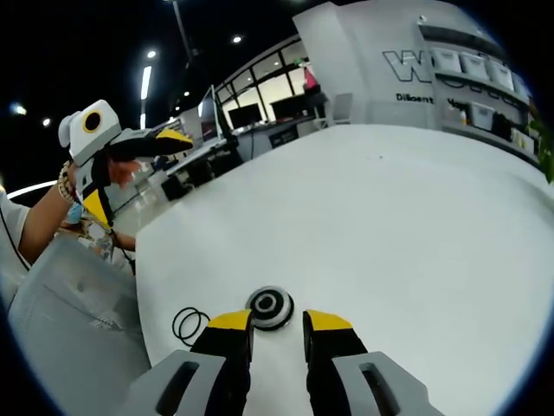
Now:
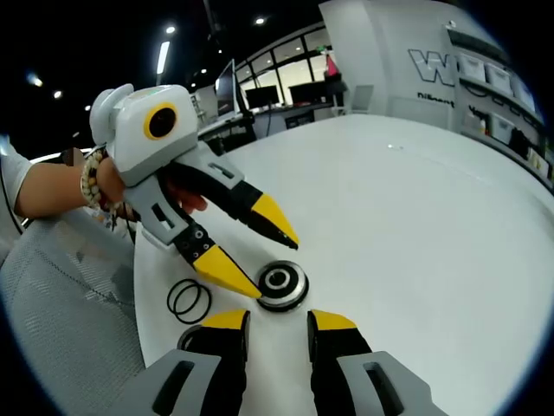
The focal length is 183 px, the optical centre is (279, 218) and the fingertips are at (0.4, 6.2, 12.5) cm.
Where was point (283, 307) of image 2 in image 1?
[272, 326]
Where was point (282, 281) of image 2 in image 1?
[270, 304]
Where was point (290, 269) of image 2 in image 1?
[276, 293]
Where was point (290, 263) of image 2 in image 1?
[276, 287]
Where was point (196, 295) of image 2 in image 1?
[197, 321]
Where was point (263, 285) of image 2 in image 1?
[254, 309]
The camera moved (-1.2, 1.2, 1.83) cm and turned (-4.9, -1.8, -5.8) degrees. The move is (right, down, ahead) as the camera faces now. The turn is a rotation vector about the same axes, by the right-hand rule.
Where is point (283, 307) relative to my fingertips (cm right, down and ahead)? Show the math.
In image 1: (272, 326)
Lens distortion: too large to triangulate
Estimated depth ≈ 12.2 cm
Right of the camera ≈ 0.3 cm
Down from the camera ≈ 6.4 cm
Offset = (right, down, depth) − fingertips = (0.3, 6.4, 12.2) − (0.4, 6.2, 12.5) = (-0.1, 0.2, -0.3) cm
Would closing now pinch that exact spot? yes
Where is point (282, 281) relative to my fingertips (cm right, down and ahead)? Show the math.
In image 1: (270, 304)
Lens distortion: too large to triangulate
Estimated depth ≈ 13.1 cm
Right of the camera = (x − centre x) × depth / focal length = (282 − 279) × 13.1 / 183 = 0.2 cm
Down from the camera = (y − centre y) × depth / focal length = (281 − 218) × 13.1 / 183 = 4.5 cm
Offset = (right, down, depth) − fingertips = (0.2, 4.5, 13.1) − (0.4, 6.2, 12.5) = (-0.2, -1.7, 0.6) cm
Would closing now pinch that exact spot? maybe
